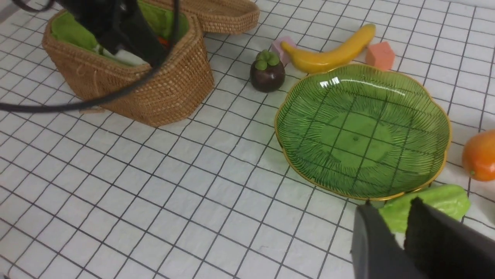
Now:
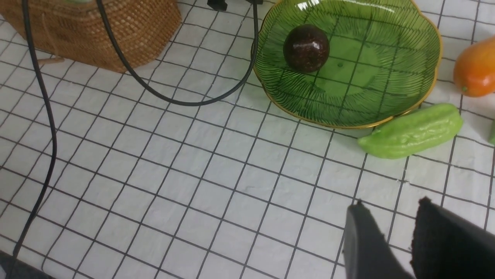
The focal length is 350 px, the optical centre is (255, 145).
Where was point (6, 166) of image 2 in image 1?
[37, 203]
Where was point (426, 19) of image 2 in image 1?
[437, 106]
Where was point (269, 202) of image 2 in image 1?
[281, 264]
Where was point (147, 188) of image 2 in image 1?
[166, 238]
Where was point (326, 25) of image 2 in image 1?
[345, 102]
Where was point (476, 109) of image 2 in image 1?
[483, 192]
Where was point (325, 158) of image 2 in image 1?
[338, 225]
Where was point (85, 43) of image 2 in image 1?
[128, 100]
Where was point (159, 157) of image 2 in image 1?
[181, 208]
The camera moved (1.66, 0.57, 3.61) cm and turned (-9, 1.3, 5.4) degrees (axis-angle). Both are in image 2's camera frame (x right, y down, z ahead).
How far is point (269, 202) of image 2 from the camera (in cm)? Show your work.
Match in image 1: (281, 264)
Lens distortion: small
Corrected for the turn = (281, 264) rotated by (9, -1.3, -5.4) degrees = (280, 203)
Disparity in x = 280 − 269 = 11 px
Pixels from centre = 280 − 255 = 25 px
Depth = (focal length × move right − pixels from centre × move ahead) / disparity = (350 × 1.66 − 25 × 3.61) / 11 = (581 − 90.25) / 11 = 490.75 / 11 = 44.6 cm
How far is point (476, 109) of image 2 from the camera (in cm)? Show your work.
Match in image 1: (483, 192)
Lens distortion: small
Corrected for the turn = (483, 192) rotated by (9, -1.3, -5.4) degrees = (472, 116)
Disparity in y = 116 − 109 = 7 px, too small to triangulate
Estimated depth ≈ 45.8 cm
